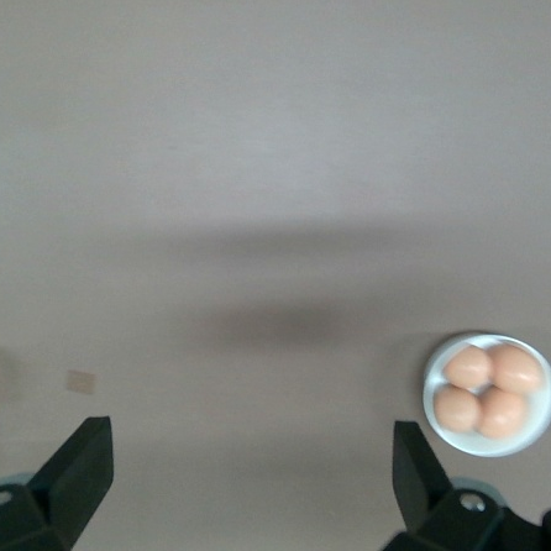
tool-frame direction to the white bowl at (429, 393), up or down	down
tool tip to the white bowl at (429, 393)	338 millimeters
